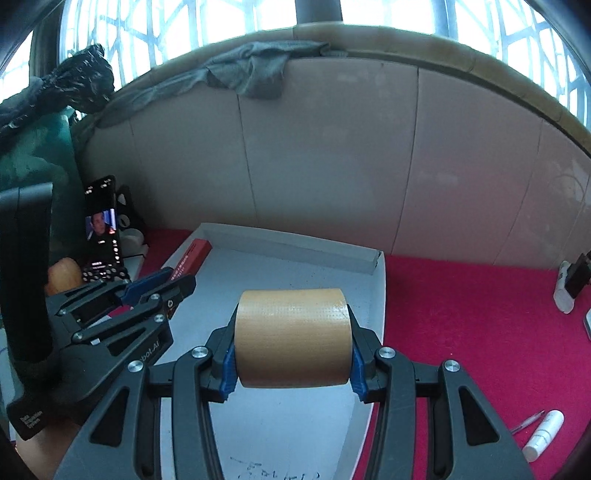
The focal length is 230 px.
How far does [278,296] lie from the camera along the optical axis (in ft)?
0.33

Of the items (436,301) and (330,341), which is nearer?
(330,341)

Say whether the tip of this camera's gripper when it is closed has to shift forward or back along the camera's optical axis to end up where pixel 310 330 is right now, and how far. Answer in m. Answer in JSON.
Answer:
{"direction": "back", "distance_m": 0.043}

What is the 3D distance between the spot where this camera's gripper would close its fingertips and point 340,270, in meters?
0.17

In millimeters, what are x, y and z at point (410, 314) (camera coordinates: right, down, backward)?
(135, 75, -231)

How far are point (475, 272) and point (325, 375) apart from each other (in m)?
0.32

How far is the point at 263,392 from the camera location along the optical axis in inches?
7.03

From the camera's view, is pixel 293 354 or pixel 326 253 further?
pixel 326 253

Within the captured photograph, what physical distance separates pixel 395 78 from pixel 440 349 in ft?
0.94

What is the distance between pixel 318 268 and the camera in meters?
0.29

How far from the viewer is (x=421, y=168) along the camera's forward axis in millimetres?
219

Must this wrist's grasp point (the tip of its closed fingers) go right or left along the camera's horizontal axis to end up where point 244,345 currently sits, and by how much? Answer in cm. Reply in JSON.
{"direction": "left", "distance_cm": 2.1}

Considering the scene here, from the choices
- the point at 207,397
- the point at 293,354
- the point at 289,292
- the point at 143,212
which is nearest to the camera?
the point at 207,397

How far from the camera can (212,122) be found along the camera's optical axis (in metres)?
0.23

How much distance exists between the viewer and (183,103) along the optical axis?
0.22m

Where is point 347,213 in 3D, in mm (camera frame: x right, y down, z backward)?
(69, -46, -282)

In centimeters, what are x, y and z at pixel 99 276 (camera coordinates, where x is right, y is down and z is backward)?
(-29.8, 4.2, -25.2)

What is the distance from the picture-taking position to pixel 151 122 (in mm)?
241

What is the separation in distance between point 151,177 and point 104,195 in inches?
3.39

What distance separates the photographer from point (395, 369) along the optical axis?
0.06 m

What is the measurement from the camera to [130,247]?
0.30 metres

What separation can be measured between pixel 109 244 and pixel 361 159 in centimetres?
36.6

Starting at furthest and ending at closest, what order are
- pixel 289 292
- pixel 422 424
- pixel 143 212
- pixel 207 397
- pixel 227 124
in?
pixel 143 212, pixel 227 124, pixel 422 424, pixel 289 292, pixel 207 397

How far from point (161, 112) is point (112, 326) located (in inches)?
11.03

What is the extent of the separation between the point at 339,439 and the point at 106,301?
21.8 cm

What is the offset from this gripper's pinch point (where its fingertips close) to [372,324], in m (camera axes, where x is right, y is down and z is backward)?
(0.079, 0.039, -0.082)

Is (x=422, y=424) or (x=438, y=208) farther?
(x=438, y=208)
